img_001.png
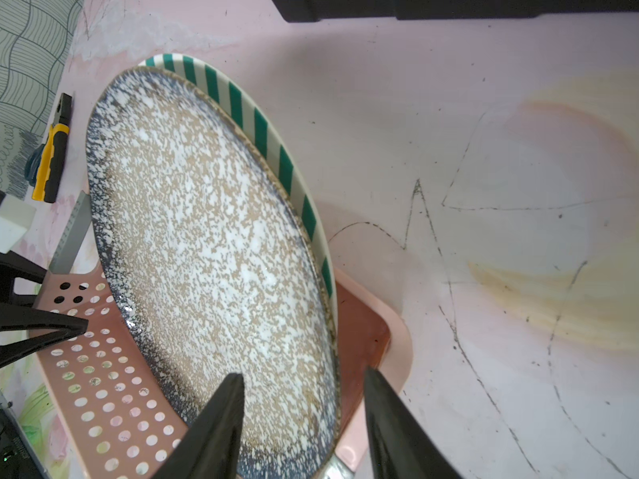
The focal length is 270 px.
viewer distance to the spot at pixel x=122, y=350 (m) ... 0.254
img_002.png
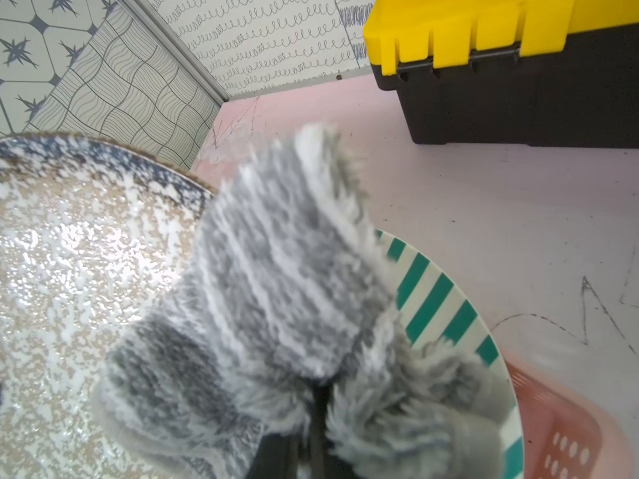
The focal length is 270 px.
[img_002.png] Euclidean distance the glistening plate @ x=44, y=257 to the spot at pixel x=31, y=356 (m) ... 0.054
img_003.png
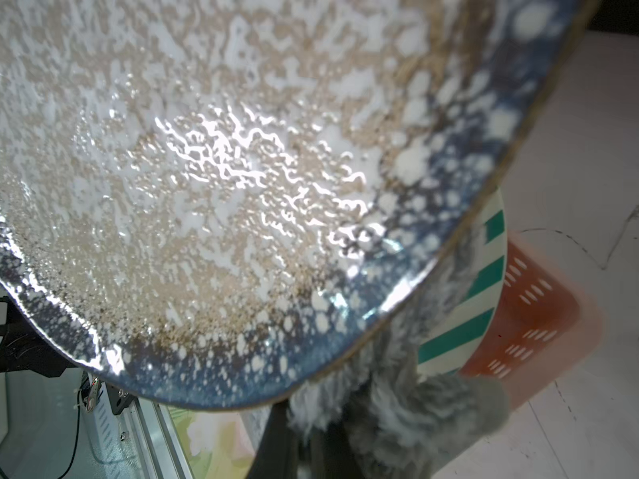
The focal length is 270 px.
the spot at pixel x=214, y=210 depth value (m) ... 0.082
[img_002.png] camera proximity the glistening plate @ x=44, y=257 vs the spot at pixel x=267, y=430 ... spot at pixel x=267, y=430
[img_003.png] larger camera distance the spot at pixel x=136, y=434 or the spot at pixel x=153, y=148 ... spot at pixel x=136, y=434
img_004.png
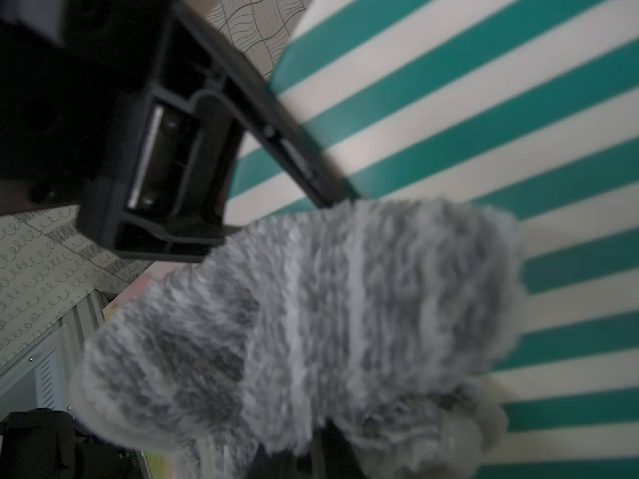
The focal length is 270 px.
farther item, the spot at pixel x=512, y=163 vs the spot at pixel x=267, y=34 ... spot at pixel x=267, y=34
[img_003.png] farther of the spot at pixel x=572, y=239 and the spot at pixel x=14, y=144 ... spot at pixel x=572, y=239
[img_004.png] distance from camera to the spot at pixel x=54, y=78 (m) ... 0.052
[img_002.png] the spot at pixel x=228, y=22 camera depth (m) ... 0.493
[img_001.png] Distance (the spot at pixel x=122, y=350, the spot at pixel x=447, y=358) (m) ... 0.290
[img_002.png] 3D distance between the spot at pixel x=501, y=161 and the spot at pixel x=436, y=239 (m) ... 0.103
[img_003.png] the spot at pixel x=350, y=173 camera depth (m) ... 0.062
